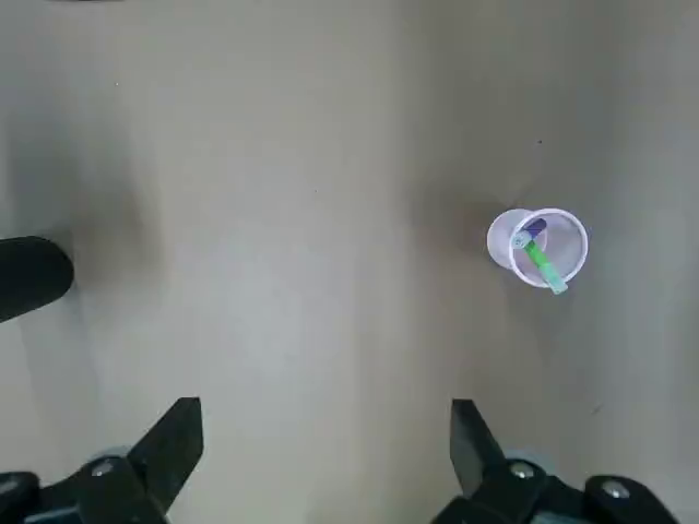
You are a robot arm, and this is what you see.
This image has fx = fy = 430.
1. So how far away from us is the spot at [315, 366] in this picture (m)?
Roughly 0.610 m.
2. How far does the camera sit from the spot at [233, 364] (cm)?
Roughly 61.1 cm.
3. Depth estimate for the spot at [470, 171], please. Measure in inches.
Roughly 22.0 in.
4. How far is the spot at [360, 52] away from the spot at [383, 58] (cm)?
Roughly 3.0 cm.
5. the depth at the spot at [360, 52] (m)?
Roughly 0.534 m.
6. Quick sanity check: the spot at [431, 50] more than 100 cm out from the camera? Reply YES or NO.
NO.
